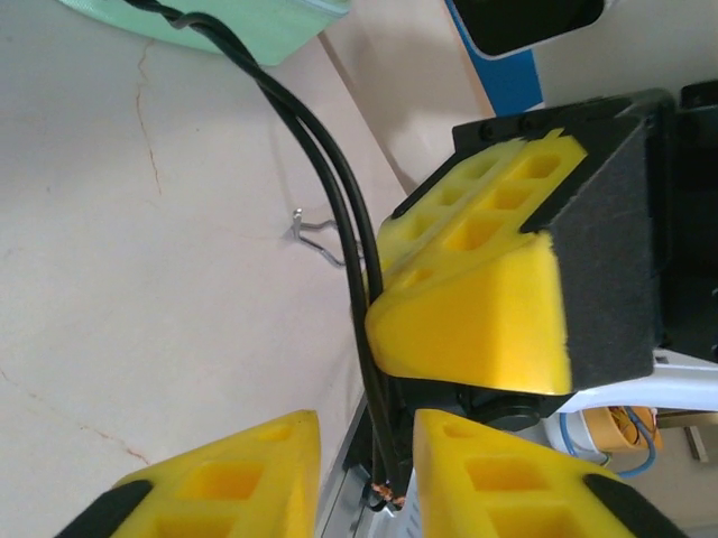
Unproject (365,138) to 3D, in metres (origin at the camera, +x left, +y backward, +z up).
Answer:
(-0.006, -0.517, 0.152)

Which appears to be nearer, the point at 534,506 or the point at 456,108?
the point at 534,506

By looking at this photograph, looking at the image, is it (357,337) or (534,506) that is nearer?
(534,506)

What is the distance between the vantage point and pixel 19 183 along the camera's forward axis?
200 millimetres

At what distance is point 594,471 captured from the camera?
0.07 meters

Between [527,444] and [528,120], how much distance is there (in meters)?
0.10

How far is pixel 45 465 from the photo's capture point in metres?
0.18

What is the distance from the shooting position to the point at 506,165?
105mm

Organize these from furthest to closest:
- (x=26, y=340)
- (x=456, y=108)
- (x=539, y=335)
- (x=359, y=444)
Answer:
(x=456, y=108) > (x=359, y=444) > (x=26, y=340) > (x=539, y=335)

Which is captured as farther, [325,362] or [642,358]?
[325,362]

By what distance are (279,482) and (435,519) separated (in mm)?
28

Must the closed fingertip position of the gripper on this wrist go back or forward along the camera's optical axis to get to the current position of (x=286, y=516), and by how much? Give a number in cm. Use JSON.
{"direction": "back", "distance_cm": 3.0}

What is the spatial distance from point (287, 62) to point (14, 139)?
276mm

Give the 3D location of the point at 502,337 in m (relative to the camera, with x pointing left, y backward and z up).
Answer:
(-0.027, -0.083, -0.013)

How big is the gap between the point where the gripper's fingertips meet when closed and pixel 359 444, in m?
0.26

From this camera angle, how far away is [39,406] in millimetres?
181

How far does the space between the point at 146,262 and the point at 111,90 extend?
105 millimetres

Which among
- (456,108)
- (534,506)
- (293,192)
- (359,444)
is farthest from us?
(456,108)

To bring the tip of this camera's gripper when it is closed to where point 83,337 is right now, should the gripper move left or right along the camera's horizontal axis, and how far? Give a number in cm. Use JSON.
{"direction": "left", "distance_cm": 13.0}

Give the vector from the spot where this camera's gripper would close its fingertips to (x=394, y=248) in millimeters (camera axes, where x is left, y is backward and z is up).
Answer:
(-7, -12, 40)

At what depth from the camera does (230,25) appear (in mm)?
303

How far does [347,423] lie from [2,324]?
0.23 meters

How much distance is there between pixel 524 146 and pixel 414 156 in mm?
524

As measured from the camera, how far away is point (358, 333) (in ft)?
0.30

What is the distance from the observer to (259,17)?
308 mm

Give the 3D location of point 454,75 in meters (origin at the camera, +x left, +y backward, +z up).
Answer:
(-0.118, -0.546, 0.240)

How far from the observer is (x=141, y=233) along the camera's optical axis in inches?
9.58
